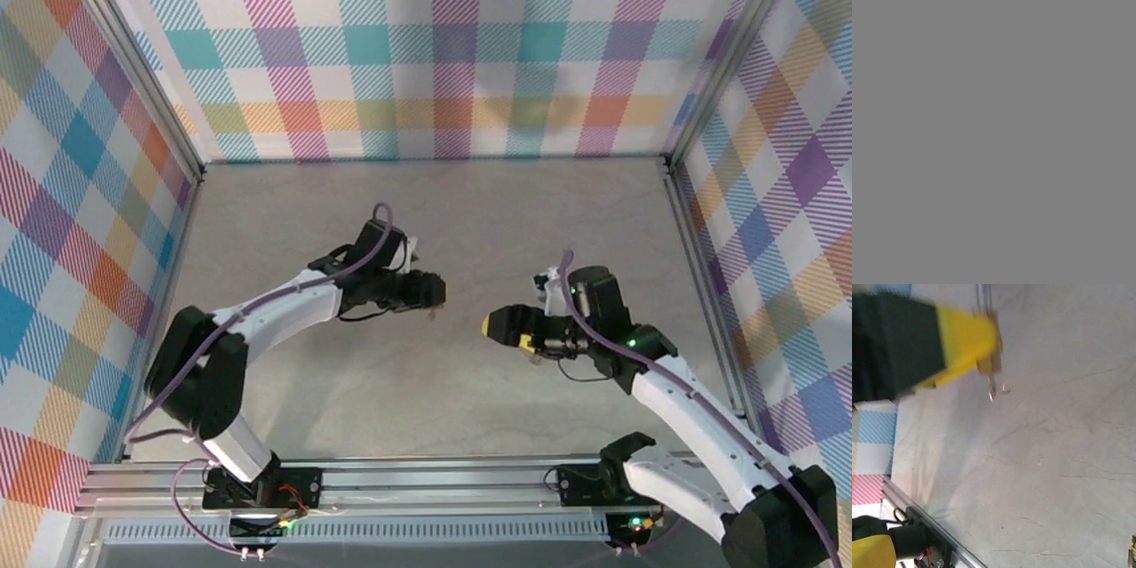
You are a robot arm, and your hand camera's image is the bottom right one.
Along the gripper's pointing direction, the padlock seen at (990, 360) lies ahead of the fingertips by 0.112 m.
The arm's lateral step to align the jaws with the padlock seen at (990, 360) is 0.013 m left.
